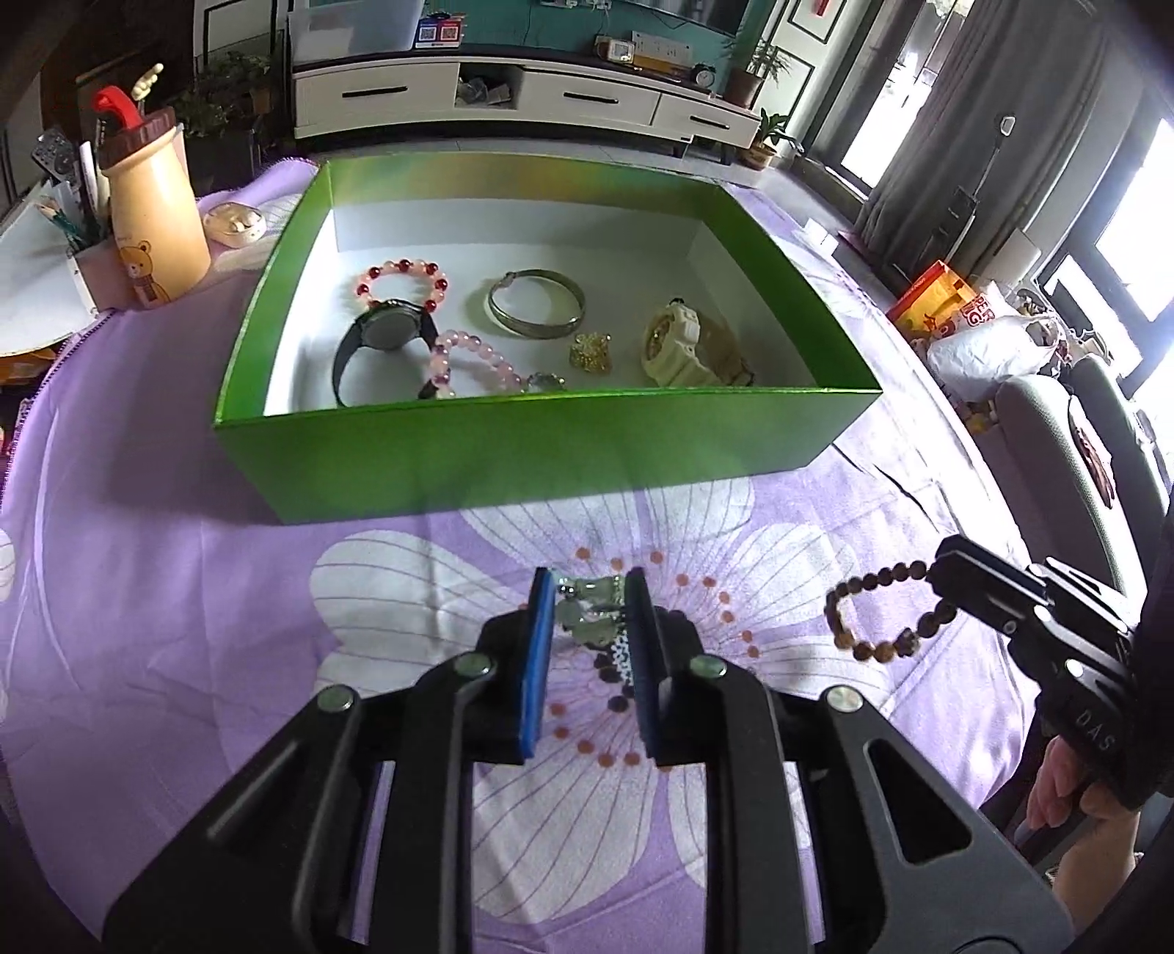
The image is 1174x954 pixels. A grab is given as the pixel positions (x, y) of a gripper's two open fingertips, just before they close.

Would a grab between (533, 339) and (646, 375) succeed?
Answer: No

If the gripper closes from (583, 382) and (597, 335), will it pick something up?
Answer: Yes

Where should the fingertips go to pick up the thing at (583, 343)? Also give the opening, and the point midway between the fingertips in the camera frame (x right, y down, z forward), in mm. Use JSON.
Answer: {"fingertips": [[536, 371], [636, 344]], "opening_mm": 66, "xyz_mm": [1, -60, 245]}

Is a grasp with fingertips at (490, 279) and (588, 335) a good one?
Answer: Yes

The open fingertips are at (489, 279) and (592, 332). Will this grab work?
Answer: Yes

